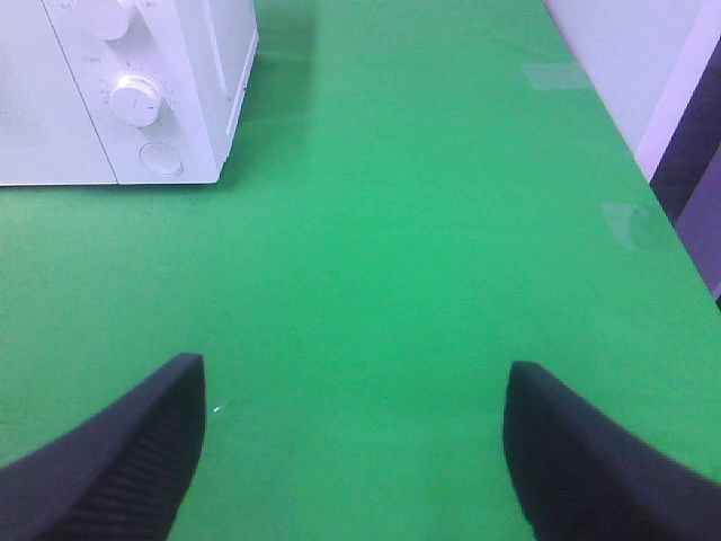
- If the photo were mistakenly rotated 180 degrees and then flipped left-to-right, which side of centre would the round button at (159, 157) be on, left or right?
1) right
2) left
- 2)
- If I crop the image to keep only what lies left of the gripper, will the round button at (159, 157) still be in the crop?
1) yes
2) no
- 1)
